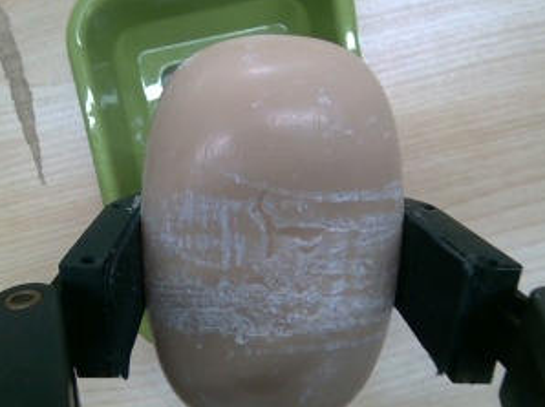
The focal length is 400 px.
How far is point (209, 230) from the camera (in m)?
0.076
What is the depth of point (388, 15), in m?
0.157
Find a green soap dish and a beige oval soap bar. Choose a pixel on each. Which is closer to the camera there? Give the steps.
Green soap dish: at (134, 35), depth ~ 14.7 cm
Beige oval soap bar: at (273, 196), depth ~ 7.3 cm
Depths: 7.3 < 14.7
Closer to the camera: beige oval soap bar
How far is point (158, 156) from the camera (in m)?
0.080
